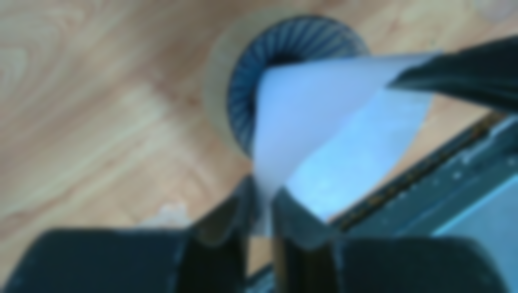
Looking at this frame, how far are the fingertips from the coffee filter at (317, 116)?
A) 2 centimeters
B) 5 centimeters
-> B)
